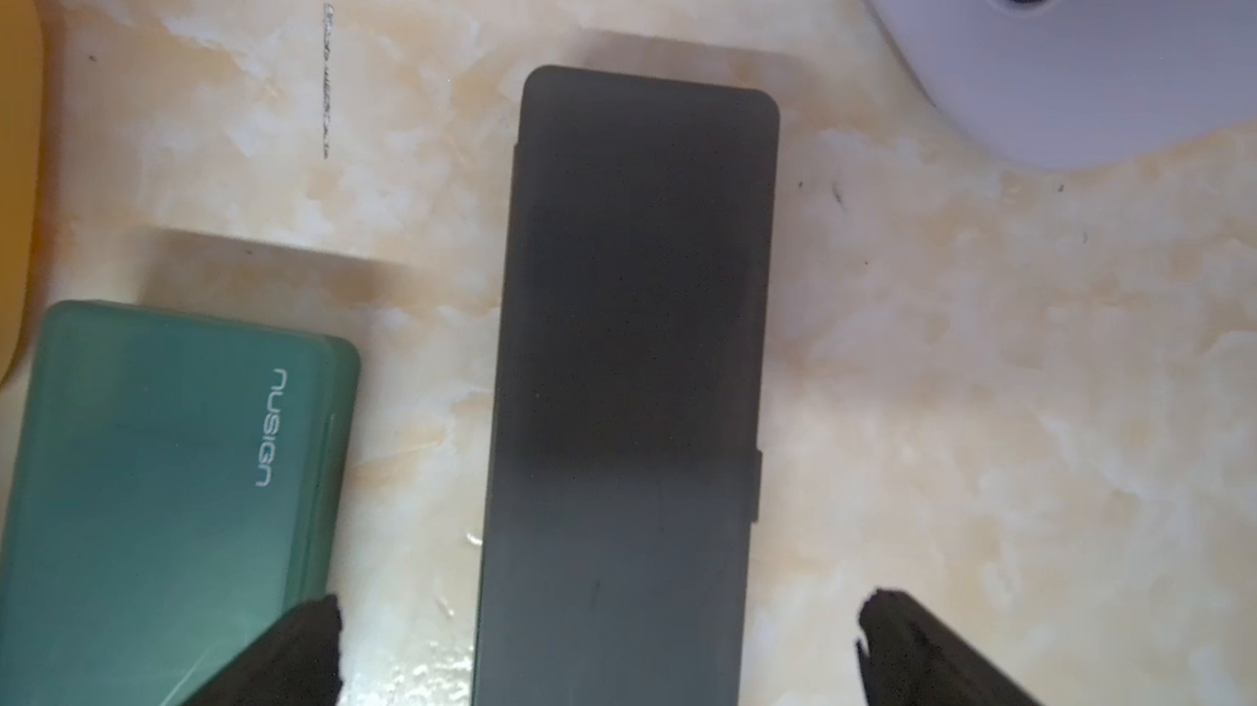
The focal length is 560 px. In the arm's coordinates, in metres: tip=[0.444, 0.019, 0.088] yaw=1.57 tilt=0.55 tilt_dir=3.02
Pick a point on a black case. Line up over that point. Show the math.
Black case: at (620, 511)
Where the gripper would land: (584, 554)
Error right in the image ~ 0.009 m
Error up in the image ~ 0.010 m
Image right, in the arm's axes = (cos(yaw), sin(yaw)) = (cos(1.57), sin(1.57)) = (0.001, 1.000)
Image up, in the arm's axes = (-sin(yaw), cos(yaw)) = (-1.000, 0.001)
Move = error right * image right + error up * image up = 0.009 * (0.001, 1.000) + 0.010 * (-1.000, 0.001) = (-0.010, 0.009) m
Goal = tip + move = (0.444, 0.019) + (-0.010, 0.009) = (0.434, 0.028) m
Distance to move = sqrt((-0.010)**2 + 0.009**2) = 0.013 m
Lined up before the move (within 0.02 m)? 0.013 < 0.02, so yes
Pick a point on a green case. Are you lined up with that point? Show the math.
Green case: at (187, 418)
Where the gripper would land: (584, 554)
Error right in the image ~ -0.098 m
Error up in the image ~ 0.032 m
Image right, in the arm's axes = (cos(yaw), sin(yaw)) = (cos(1.57), sin(1.57)) = (0.001, 1.000)
Image up, in the arm's axes = (-sin(yaw), cos(yaw)) = (-1.000, 0.001)
Move = error right * image right + error up * image up = -0.098 * (0.001, 1.000) + 0.032 * (-1.000, 0.001) = (-0.032, -0.098) m
Goal = tip + move = (0.444, 0.019) + (-0.032, -0.098) = (0.412, -0.079) m
Distance to move = sqrt((-0.032)**2 + (-0.098)**2) = 0.103 m
Lined up (within 0.02 m)? 0.103 >= 0.02, so no
